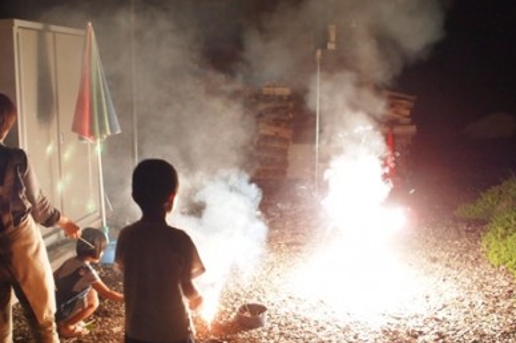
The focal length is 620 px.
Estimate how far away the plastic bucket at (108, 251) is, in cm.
754.7
